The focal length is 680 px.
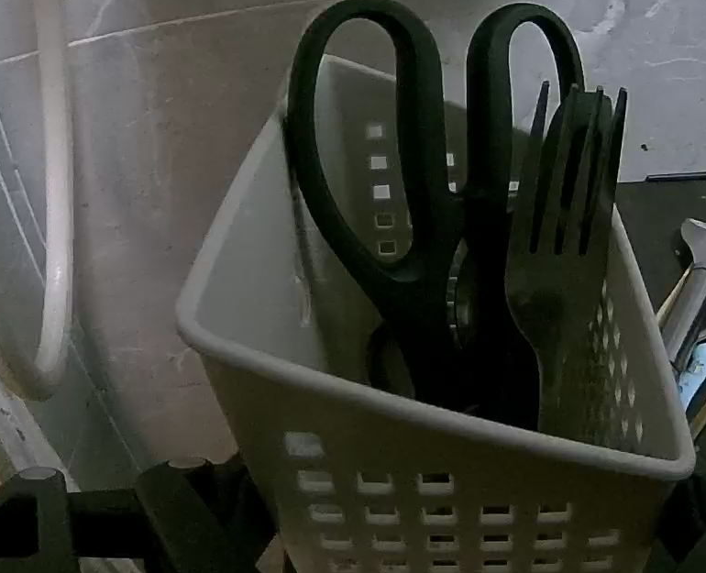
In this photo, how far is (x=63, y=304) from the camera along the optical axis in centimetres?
39.7

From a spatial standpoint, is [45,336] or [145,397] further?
[145,397]

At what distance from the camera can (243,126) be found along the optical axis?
426 millimetres

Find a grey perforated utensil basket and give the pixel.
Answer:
(276, 343)

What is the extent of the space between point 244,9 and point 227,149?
0.094 m

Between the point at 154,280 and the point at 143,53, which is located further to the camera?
the point at 154,280

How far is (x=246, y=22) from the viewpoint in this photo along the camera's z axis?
1.260 feet

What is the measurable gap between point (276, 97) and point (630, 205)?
233 millimetres

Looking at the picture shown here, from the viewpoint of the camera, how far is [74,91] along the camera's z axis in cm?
41.3

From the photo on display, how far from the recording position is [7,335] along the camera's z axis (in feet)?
0.906

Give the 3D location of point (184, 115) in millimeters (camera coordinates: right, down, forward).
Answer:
(-110, -108, 422)

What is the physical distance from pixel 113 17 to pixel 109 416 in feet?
1.186

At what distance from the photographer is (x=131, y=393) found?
57.9 cm

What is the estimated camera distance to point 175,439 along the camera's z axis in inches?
24.15

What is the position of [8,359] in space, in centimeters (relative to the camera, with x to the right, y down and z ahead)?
(-15.7, 3.3, 28.2)

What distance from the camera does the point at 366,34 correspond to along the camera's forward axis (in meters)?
0.386
